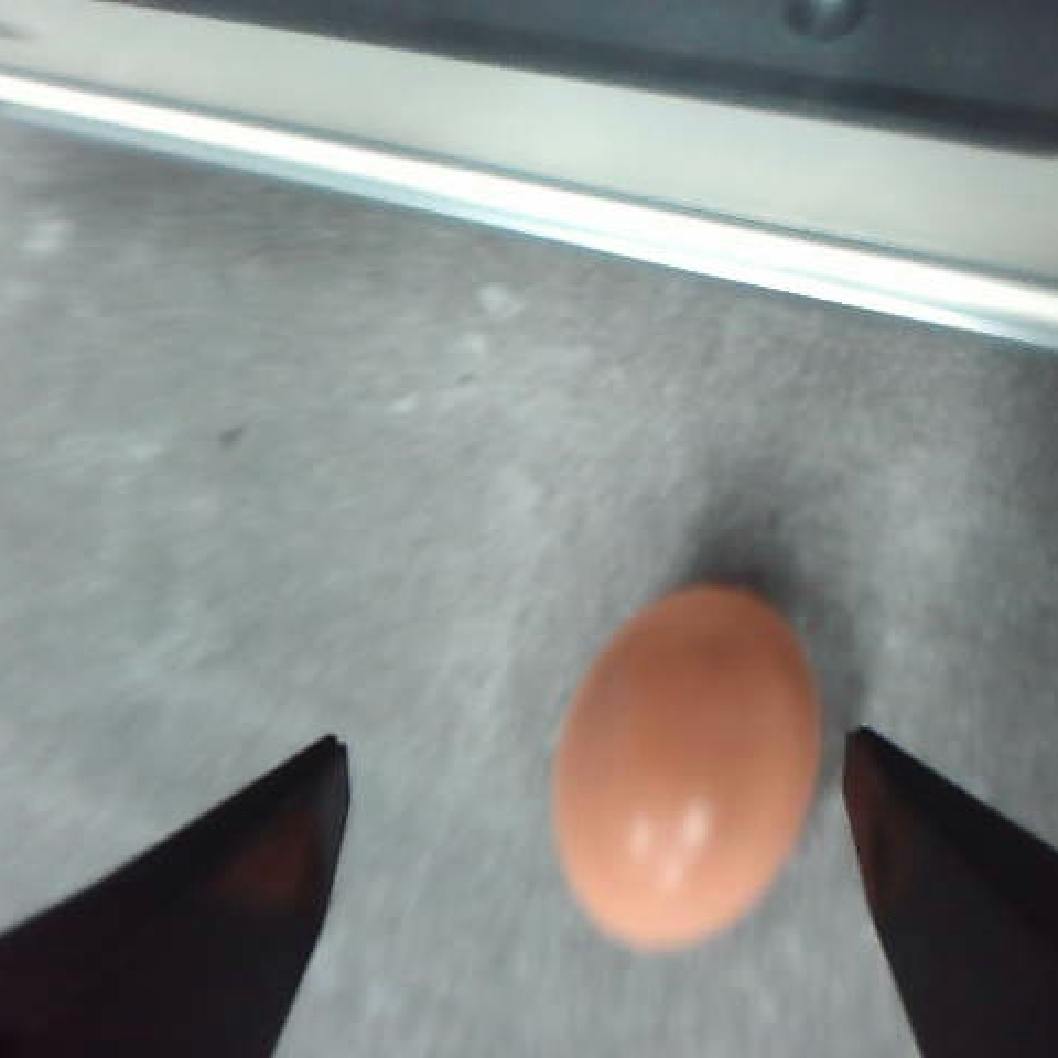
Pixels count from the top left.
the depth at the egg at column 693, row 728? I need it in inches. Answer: Its depth is about 6.1 in.
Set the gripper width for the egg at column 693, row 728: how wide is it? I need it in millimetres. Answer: About 42 mm.
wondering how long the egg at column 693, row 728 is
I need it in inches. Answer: My estimate is 2.4 in.
